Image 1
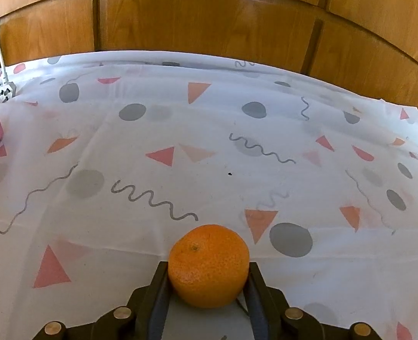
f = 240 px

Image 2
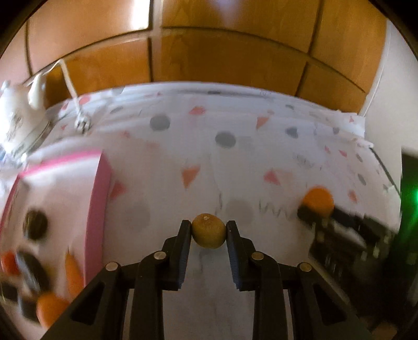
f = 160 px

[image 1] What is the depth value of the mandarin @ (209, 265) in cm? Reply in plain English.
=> In camera coordinates, the mandarin @ (209, 265) has a depth of 9.2 cm.
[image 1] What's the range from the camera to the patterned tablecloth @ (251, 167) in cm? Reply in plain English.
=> The range from the camera to the patterned tablecloth @ (251, 167) is 19.8 cm.
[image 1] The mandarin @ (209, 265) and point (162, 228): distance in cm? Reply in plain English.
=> Point (162, 228) lies at a distance from the mandarin @ (209, 265) of about 5.6 cm.
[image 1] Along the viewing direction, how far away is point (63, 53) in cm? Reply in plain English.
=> Point (63, 53) sits 35.8 cm from the camera.
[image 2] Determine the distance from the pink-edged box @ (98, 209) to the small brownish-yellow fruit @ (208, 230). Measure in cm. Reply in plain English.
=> The real-world distance between the pink-edged box @ (98, 209) and the small brownish-yellow fruit @ (208, 230) is approximately 9.9 cm.
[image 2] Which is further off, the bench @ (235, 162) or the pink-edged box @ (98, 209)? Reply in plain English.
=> Out of the bench @ (235, 162) and the pink-edged box @ (98, 209), the one further from the camera is the bench.
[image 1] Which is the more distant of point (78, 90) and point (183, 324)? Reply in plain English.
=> Of point (78, 90) and point (183, 324), the camera is farther from point (78, 90).
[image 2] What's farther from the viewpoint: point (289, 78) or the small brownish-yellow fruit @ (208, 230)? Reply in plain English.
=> Measured from the camera, the farther of point (289, 78) and the small brownish-yellow fruit @ (208, 230) is point (289, 78).
